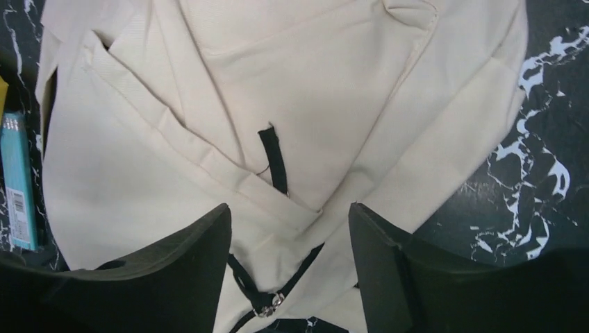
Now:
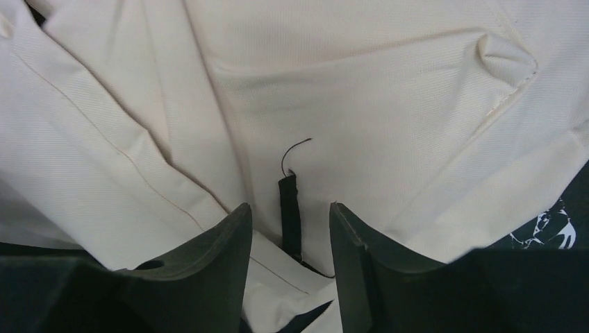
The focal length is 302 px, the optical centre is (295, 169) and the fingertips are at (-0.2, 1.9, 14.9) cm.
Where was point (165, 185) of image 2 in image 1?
[183, 145]
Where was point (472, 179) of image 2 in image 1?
[418, 115]
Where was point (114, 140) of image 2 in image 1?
[149, 118]
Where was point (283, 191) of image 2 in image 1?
[265, 142]
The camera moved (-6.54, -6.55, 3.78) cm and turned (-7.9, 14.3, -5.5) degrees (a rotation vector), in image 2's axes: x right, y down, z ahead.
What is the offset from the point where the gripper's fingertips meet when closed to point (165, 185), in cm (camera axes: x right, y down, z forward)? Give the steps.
In image 1: (183, 145)
Lens distortion: small
With the camera's turn undone = (183, 145) rotated by (7.9, -14.3, 5.5) degrees = (88, 79)
Disparity in y = 79 − 185 = -106 px
Pixels from centre = 79 − 169 = -90 px
Depth = (focal length × move down − pixels from centre × move ahead) / disparity = (302 × (-6.55) − (-90) × 3.78) / (-106) = (-1978.1 − (-340.2)) / (-106) = -1637.9 / (-106) = 15.5 cm
Right of the camera = (x − centre x) × depth / focal length = (165 − 295) × 15.5 / 302 = -6.7 cm
Down from the camera = (y − centre y) × depth / focal length = (185 − 169) × 15.5 / 302 = 0.8 cm
Offset = (right, down, depth) − fingertips = (-6.7, 0.8, 15.5) − (-0.2, 1.9, 14.9) = (-6.5, -1.1, 0.6) cm
Would the fingertips close on that exact spot? no
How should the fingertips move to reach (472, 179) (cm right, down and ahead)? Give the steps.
In image 1: (418, 115)
Lens distortion: small
With the camera's turn undone = (418, 115) rotated by (7.9, -14.3, 5.5) degrees = (345, 84)
Disparity in x = 345 − 472 = -127 px
Pixels from centre = 345 − 295 = 50 px
Depth = (focal length × move right − pixels from centre × move ahead) / disparity = (302 × (-6.54) − 50 × 3.78) / (-127) = (-1975.08 − 189) / (-127) = -2164.08 / (-127) = 17.0 cm
Right of the camera ≈ 10.1 cm
Down from the camera ≈ 0.6 cm
Offset = (right, down, depth) − fingertips = (10.1, 0.6, 17.0) − (-0.2, 1.9, 14.9) = (10.3, -1.3, 2.1) cm
Would the fingertips close on that exact spot? no
